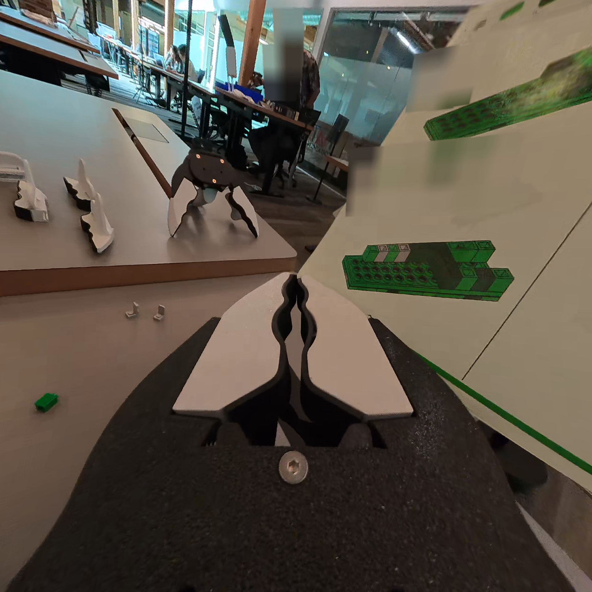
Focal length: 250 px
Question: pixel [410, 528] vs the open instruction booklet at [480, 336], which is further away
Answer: Farther: the open instruction booklet at [480, 336]

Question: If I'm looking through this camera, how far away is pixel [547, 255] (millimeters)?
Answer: Maybe 105 millimeters.

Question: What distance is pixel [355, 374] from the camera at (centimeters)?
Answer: It's 7.3 centimeters away.

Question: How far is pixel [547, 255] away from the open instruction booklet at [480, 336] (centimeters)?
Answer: Looks like 4.3 centimeters.

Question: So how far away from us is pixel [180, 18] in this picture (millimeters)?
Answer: Maybe 4991 millimeters.

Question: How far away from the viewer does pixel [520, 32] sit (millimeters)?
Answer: About 134 millimeters.

